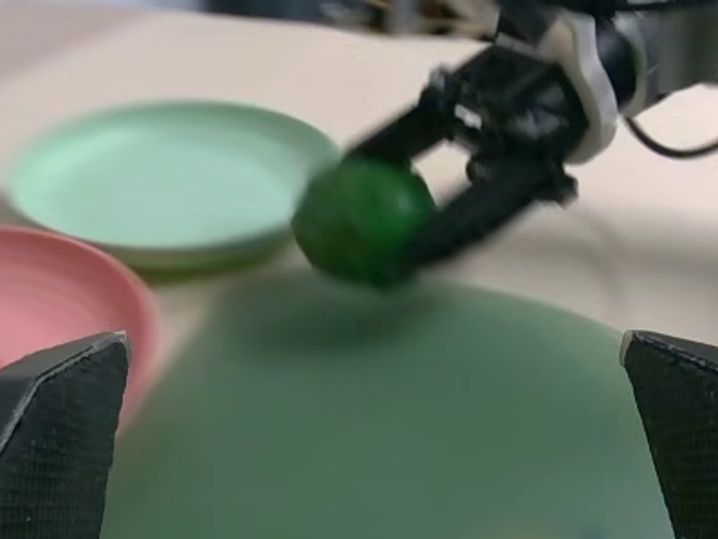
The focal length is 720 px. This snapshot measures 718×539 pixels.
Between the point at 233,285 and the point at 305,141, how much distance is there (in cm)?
15.3

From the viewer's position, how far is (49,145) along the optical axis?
430 mm

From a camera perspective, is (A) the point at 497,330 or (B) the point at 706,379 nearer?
(B) the point at 706,379

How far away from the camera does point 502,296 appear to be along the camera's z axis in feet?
1.137

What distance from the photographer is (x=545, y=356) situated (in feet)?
1.014

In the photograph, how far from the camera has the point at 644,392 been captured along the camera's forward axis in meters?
0.097

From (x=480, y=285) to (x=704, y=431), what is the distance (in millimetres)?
274

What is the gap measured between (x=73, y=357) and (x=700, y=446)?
74 millimetres

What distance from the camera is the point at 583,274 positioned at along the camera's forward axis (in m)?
0.370

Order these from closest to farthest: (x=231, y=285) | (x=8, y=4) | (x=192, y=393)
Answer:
(x=192, y=393) → (x=231, y=285) → (x=8, y=4)

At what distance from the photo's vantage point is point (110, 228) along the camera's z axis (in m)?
0.377

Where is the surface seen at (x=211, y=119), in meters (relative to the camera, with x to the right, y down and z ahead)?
(-0.102, -0.104, 0.494)

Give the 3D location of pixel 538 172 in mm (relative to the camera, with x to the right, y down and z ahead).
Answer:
(72, -39, 294)

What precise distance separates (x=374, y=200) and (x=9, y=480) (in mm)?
239

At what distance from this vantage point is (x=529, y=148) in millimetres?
293

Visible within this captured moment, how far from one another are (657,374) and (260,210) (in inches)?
13.25

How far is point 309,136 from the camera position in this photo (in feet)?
1.524

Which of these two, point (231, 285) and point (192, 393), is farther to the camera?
point (231, 285)

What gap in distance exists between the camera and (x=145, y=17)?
78.4cm

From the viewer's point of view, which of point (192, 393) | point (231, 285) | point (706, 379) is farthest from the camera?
point (231, 285)

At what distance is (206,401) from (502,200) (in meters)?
0.142

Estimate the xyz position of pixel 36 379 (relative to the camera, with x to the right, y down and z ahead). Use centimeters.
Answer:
(-3.4, 1.2, 7.3)

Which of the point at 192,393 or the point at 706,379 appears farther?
the point at 192,393
